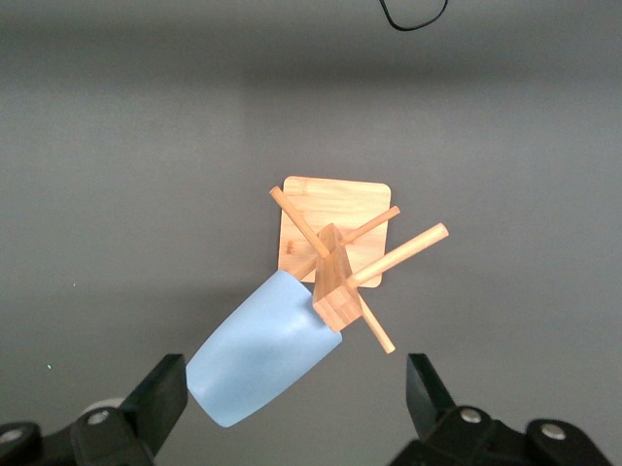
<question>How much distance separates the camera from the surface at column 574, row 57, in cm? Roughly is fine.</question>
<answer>around 55 centimeters</answer>
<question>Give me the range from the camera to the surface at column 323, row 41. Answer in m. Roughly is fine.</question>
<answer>around 0.56 meters</answer>
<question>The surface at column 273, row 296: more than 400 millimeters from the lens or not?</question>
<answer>no</answer>
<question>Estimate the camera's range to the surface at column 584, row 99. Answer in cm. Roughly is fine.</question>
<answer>around 56 centimeters</answer>
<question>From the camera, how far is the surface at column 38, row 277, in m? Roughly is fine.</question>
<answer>around 0.61 meters</answer>
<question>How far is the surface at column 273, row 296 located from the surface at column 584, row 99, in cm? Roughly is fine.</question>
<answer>around 58 centimeters</answer>
